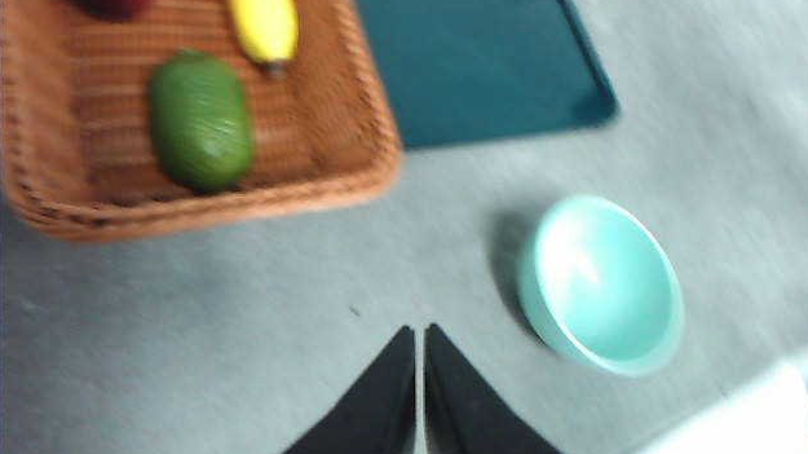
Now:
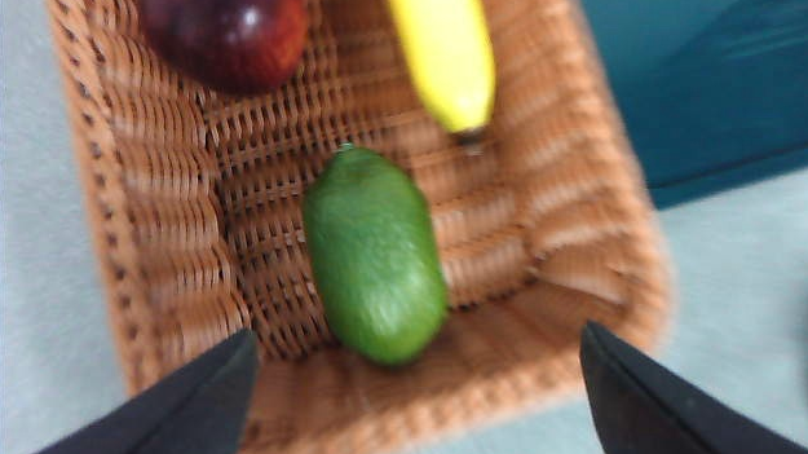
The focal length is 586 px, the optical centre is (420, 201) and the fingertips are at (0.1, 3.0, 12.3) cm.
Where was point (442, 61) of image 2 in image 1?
[261, 13]
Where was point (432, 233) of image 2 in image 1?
[246, 106]
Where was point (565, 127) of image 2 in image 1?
[339, 61]
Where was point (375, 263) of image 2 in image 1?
[206, 109]
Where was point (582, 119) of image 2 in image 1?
[350, 55]
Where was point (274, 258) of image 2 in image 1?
[117, 134]
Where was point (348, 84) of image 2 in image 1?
[188, 32]
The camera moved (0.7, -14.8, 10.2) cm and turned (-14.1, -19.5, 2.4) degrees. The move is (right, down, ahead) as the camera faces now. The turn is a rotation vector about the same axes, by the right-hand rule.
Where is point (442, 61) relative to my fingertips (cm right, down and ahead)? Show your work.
Same point in image 1: (261, 13)
Lens distortion: small
Corrected for the turn = (261, 13) rotated by (14.1, 19.5, -2.4) degrees = (447, -150)
Parallax in y = -150 - 61 = -211 px
Pixels from centre = -150 - 201 = -351 px
Depth = (focal length · move down - pixels from centre · move ahead) / parallax = (586 · (-14.8) - (-351) · 10.2) / (-211) = (-8672.8 - (-3580.2)) / (-211) = -5092.6 / (-211) = 24.1 cm
Right of the camera = (x - centre x) · depth / focal length = (442 - 420) · 24.1 / 586 = 0.9 cm
Down from the camera = (y - centre y) · depth / focal length = (61 - 201) · 24.1 / 586 = -5.8 cm
From the fingertips = (right, down, depth) - fingertips = (0.9, -5.8, 24.1) - (0.1, 3.0, 12.3) = (0.8, -8.8, 11.8) cm
Between the fingers? no
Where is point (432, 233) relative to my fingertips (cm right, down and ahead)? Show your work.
Same point in image 1: (246, 106)
Lens distortion: small
Corrected for the turn = (246, 106) rotated by (14.1, 19.5, -2.4) degrees = (439, -41)
Parallax in y = -41 - 233 = -274 px
Pixels from centre = -41 - 201 = -242 px
Depth = (focal length · move down - pixels from centre · move ahead) / parallax = (586 · (-14.8) - (-242) · 10.2) / (-274) = (-8672.8 - (-2468.4)) / (-274) = -6204.4 / (-274) = 22.6 cm
Right of the camera = (x - centre x) · depth / focal length = (432 - 420) · 22.6 / 586 = 0.5 cm
Down from the camera = (y - centre y) · depth / focal length = (233 - 201) · 22.6 / 586 = 1.2 cm
From the fingertips = (right, down, depth) - fingertips = (0.5, 1.2, 22.6) - (0.1, 3.0, 12.3) = (0.4, -1.8, 10.3) cm
Between the fingers? no
